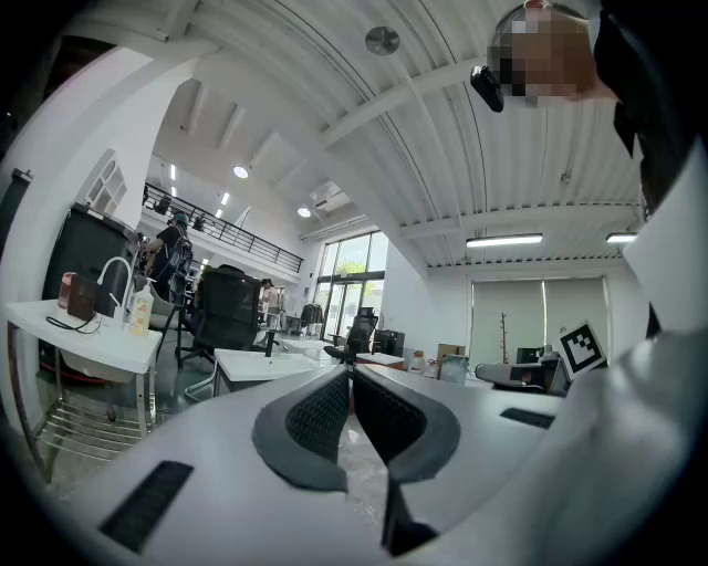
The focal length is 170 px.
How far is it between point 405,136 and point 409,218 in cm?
134.2

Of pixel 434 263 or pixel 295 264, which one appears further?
pixel 295 264

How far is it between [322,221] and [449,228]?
218.07 inches

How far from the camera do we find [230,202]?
5317 millimetres

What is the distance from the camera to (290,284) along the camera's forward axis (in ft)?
24.213

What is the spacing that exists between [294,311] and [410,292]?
16.277ft

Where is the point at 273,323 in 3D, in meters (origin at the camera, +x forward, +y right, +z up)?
(3.327, -1.601, -0.859)

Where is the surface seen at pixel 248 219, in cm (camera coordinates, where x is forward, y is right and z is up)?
(581.0, -399.4, 253.8)

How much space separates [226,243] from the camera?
512.5cm

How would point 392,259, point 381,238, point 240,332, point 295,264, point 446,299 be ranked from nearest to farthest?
point 240,332 → point 446,299 → point 392,259 → point 381,238 → point 295,264

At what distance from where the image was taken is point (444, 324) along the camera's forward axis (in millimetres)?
3538

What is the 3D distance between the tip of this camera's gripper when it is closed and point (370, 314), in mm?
2379

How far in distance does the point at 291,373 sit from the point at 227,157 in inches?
294.65

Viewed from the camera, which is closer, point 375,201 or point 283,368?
point 283,368

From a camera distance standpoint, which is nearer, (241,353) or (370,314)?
(241,353)

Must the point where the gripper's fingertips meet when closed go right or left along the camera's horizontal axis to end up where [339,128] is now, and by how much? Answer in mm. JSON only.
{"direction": "left", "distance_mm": 97}

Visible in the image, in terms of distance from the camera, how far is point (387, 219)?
2.430 metres

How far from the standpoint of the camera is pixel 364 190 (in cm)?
194.3

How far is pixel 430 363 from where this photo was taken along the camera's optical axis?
310.5cm

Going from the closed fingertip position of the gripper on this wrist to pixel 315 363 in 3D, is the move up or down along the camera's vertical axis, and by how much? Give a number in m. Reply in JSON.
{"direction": "down", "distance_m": 0.542}

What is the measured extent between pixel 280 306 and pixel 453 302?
3.934 metres

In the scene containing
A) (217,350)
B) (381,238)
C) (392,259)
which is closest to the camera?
(217,350)

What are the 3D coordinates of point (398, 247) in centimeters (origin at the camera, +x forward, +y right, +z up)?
(293.8, 90.7, 66.1)

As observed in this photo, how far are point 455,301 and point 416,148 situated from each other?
3.355 metres

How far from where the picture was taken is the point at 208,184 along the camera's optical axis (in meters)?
4.487

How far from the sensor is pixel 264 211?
20.423 ft

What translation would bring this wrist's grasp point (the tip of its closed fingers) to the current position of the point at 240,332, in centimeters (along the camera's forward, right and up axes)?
(91.9, -76.9, -29.3)
